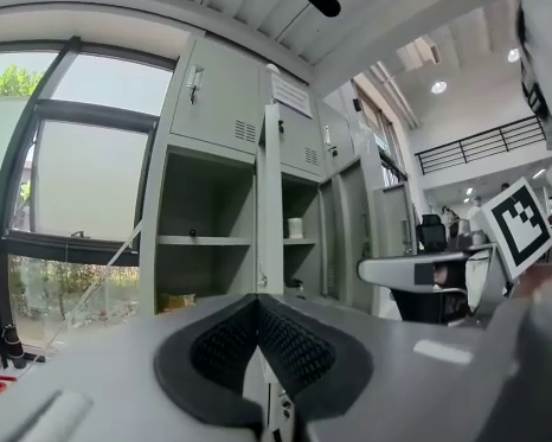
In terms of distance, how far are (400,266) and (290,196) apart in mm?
686

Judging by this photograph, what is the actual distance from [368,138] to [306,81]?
0.958m

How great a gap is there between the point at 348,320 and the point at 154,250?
1.208 ft

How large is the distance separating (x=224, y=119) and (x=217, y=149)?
0.350 feet

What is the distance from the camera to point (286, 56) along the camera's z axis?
1259 millimetres

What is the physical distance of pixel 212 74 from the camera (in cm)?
43.2

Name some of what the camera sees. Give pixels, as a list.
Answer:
- open door (270,204)

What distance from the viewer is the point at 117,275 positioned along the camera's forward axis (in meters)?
0.742

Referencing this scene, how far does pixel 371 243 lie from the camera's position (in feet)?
1.343

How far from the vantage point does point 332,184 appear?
579mm

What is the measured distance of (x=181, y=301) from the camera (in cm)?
44.3

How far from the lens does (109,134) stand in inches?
30.28

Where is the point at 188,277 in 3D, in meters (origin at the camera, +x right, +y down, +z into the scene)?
(-0.363, 0.246, 0.692)

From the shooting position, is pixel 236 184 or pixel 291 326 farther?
pixel 236 184

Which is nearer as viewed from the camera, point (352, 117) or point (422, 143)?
point (352, 117)

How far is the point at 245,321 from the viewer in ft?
0.313

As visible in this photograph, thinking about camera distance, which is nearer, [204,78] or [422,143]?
[204,78]

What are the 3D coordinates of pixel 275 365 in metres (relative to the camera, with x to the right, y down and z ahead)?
(0.001, 0.084, 0.089)
